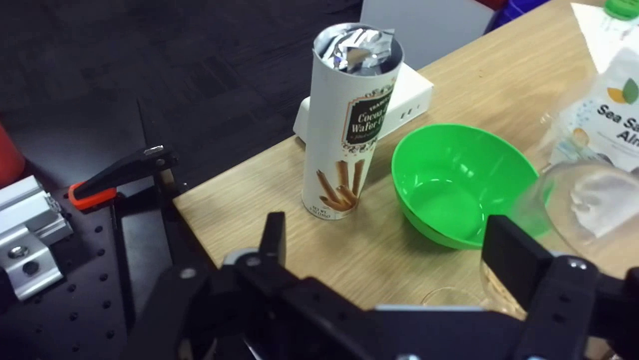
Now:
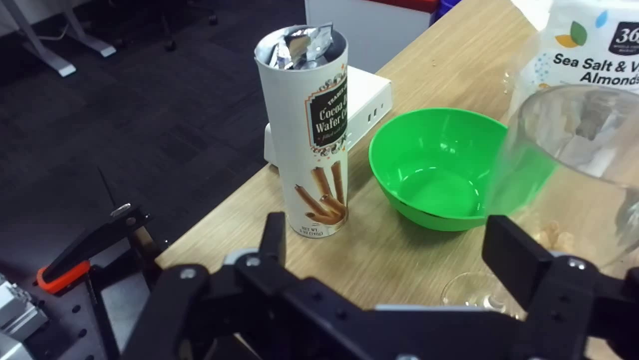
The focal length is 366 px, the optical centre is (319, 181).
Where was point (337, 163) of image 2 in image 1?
[362, 160]
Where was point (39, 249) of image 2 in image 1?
[72, 163]
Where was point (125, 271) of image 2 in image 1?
[145, 205]
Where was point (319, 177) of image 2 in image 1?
[342, 169]
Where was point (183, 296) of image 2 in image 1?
on the gripper
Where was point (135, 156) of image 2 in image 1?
[164, 78]
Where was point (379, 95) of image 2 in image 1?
[418, 96]
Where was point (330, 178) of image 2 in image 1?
[351, 172]
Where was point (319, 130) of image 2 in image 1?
[354, 130]
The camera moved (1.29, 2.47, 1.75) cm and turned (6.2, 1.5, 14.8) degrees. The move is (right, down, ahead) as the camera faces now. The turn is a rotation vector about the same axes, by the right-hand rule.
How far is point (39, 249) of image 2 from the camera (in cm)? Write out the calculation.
In image 1: (72, 163)
Lens distortion: small
With the camera's turn undone = (72, 163) rotated by (-6.2, -1.5, -14.8) degrees = (64, 269)
Shift in x = 64 - 39 = 25 px
Pixels from centre = 64 - 319 = -255 px
Depth = (focal length * move right - pixels from centre * move ahead) / shift = (366 * 1.29 - (-255) * 1.75) / 25 = (472.14 - (-446.25)) / 25 = 918.39 / 25 = 36.7 cm
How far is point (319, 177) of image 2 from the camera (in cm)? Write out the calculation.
In image 1: (342, 169)
Lens distortion: small
With the camera's turn undone = (342, 169) rotated by (-6.2, -1.5, -14.8) degrees = (334, 204)
Shift in y = 204 - 177 = 27 px
Pixels from centre = 204 - 181 = 23 px
Depth = (focal length * move down - pixels from centre * move ahead) / shift = (366 * 2.47 - 23 * 1.75) / 27 = (904.02 - 40.25) / 27 = 863.77 / 27 = 32.0 cm
